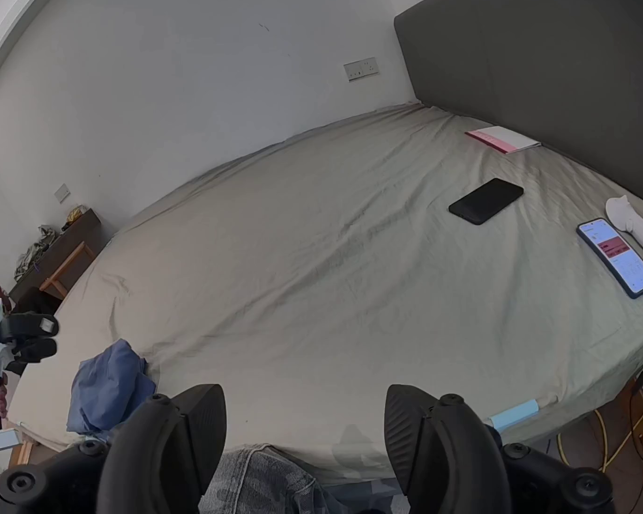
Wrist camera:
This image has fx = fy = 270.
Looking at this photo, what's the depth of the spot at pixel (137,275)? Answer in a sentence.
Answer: The picture puts the spot at pixel (137,275) at a depth of 0.711m.
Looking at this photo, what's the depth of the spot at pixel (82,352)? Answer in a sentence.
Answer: The picture puts the spot at pixel (82,352) at a depth of 0.490m.
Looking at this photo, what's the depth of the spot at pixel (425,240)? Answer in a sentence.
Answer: The picture puts the spot at pixel (425,240) at a depth of 0.418m.
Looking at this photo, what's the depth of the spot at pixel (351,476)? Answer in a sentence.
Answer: The picture puts the spot at pixel (351,476) at a depth of 0.221m.
